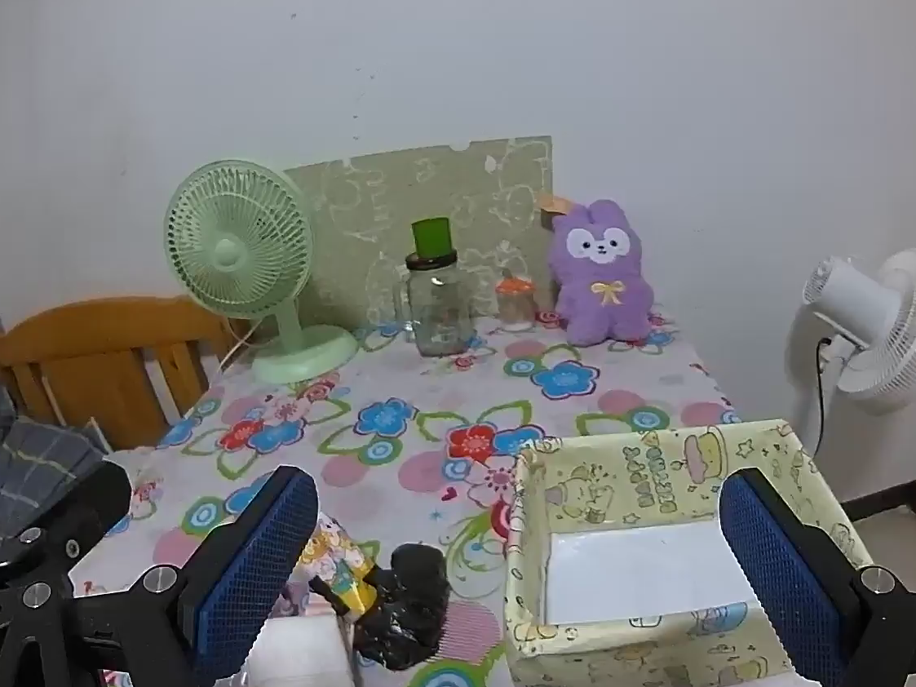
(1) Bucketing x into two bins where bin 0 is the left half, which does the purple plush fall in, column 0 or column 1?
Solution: Column 1.
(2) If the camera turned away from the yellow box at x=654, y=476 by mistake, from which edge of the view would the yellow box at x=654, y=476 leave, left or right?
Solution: Right.
